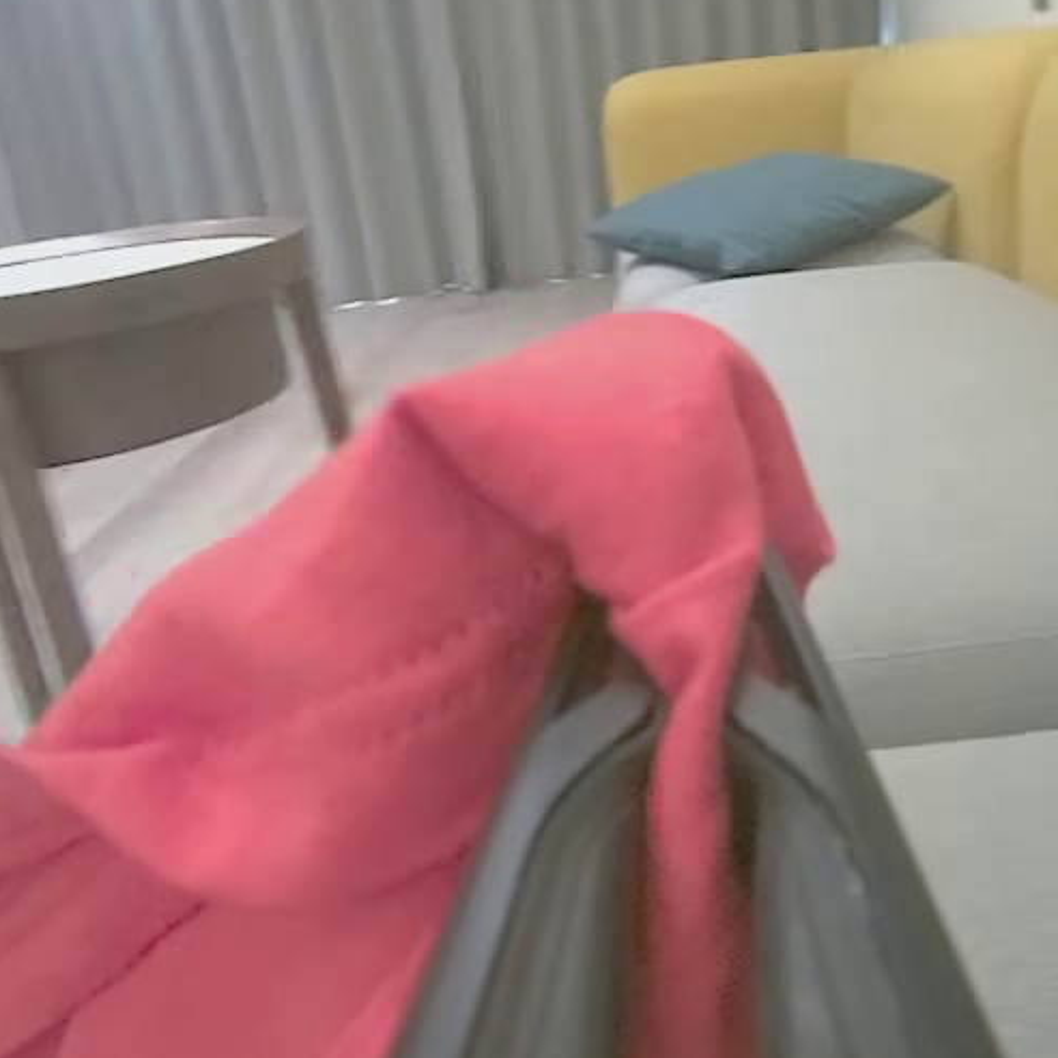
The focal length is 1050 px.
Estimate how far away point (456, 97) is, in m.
3.632
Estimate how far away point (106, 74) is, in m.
3.583
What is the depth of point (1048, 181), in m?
1.500
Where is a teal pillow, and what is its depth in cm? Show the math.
Position in the image: (742, 220)
Opposite edges: (634, 255), (910, 170)
Size in the image = sqrt((910 - 634)^2 + (255 - 170)^2) = 289 px
Actual size: about 51.4 cm
Depth = focal length * actual size / size in the image = 1050 * 51.4 / 289 = 186.7 cm
